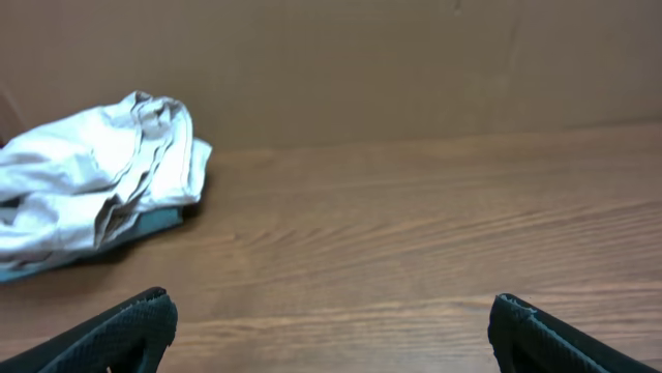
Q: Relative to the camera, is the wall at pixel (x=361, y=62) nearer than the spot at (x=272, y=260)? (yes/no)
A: no
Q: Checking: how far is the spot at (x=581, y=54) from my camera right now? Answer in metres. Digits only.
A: 0.568
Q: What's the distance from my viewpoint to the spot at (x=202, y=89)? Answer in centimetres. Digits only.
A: 54.8
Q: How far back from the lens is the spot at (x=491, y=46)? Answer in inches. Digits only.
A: 21.5
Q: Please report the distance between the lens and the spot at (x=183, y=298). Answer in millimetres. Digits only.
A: 318
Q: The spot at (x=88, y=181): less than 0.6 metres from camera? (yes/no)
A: yes
